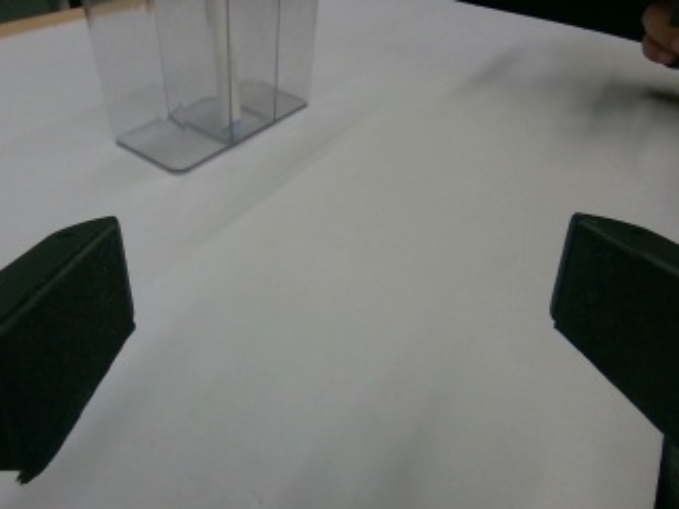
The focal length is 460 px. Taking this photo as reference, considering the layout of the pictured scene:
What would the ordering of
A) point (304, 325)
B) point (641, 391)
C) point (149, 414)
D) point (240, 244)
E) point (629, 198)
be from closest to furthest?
point (641, 391) < point (149, 414) < point (304, 325) < point (240, 244) < point (629, 198)

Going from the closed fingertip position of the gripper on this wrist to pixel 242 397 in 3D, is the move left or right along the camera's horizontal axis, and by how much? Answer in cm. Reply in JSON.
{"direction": "left", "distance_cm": 3.6}

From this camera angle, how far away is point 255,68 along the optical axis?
26.3 centimetres

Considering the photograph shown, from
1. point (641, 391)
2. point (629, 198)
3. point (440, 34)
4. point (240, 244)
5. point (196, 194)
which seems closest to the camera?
point (641, 391)

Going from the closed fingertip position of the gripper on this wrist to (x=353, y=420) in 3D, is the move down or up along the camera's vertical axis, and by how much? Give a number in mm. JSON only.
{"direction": "down", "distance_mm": 54}

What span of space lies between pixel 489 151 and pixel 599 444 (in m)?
0.197

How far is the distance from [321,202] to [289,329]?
0.088 m

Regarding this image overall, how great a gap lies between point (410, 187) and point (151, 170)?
14.7 centimetres

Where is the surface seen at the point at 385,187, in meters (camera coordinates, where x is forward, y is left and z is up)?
(0.263, -0.025, 0.038)

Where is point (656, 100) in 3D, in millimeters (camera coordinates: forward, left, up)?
(399, -263, 128)

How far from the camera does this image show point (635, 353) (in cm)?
8.0

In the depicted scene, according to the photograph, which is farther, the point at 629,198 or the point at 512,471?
the point at 629,198

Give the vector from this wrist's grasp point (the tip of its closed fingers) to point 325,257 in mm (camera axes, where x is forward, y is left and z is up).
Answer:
(103, 9, 1)

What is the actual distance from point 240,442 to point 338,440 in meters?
0.032

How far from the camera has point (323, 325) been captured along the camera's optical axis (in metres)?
0.185

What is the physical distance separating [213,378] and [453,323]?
0.323ft

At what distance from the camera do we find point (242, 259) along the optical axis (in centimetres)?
20.8

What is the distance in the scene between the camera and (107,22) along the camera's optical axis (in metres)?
0.212

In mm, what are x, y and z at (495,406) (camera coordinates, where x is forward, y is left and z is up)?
(167, -55, -54)

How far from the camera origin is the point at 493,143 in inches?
12.44

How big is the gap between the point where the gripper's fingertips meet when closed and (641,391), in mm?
62

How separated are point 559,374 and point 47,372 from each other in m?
0.173

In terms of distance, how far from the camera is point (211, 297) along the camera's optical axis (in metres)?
0.189

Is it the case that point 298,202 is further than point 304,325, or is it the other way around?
point 298,202

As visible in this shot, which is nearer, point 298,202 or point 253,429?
point 253,429

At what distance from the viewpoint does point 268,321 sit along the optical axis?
0.601 ft

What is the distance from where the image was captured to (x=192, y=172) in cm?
25.6
